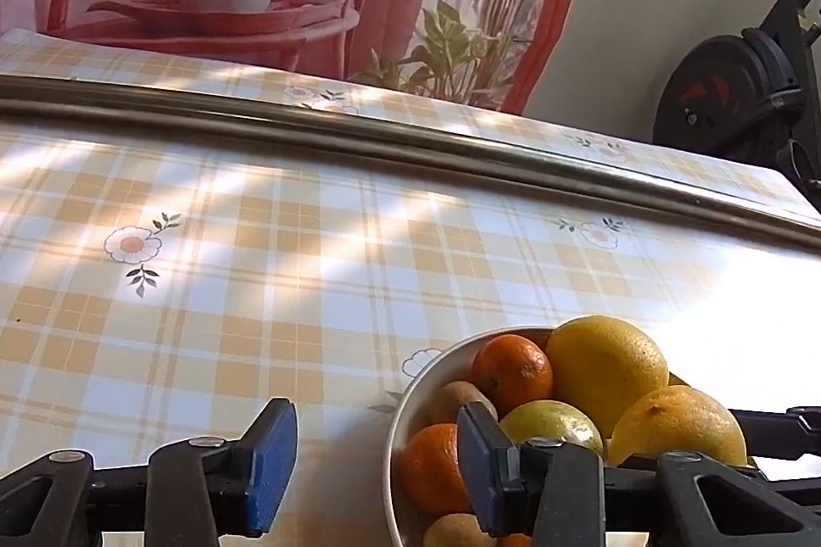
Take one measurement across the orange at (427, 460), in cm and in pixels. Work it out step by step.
Actual size ≈ 3.4 cm
Opposite edges: (422, 429), (438, 515)
Size in pixels = √((438 − 422)² + (515 − 429)²) = 87 px
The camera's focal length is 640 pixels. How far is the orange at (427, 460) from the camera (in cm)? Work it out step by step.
Depth = focal length × actual size / size in pixels = 640 × 3.4 / 87 = 25.0 cm
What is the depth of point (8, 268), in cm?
29.3
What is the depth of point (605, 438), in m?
0.272
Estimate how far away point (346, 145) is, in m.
0.441
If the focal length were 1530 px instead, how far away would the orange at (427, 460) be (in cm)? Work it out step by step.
Depth = focal length × actual size / size in pixels = 1530 × 3.4 / 87 = 59.8 cm
